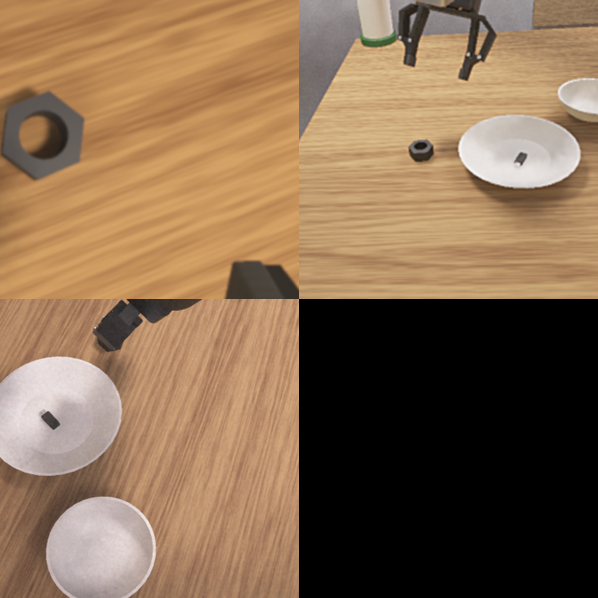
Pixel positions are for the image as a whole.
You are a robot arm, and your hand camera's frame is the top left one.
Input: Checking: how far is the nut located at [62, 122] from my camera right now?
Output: Looks like 8.0 in.
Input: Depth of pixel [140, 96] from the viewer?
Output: Close to 9.1 in.
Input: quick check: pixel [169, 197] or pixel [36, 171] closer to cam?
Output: Pixel [36, 171] is closer.
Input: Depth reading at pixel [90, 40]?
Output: About 8.9 in from the camera.
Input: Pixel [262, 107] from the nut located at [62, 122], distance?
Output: Around 4.0 in, point to point.
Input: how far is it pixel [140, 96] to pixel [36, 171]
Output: 2.5 in
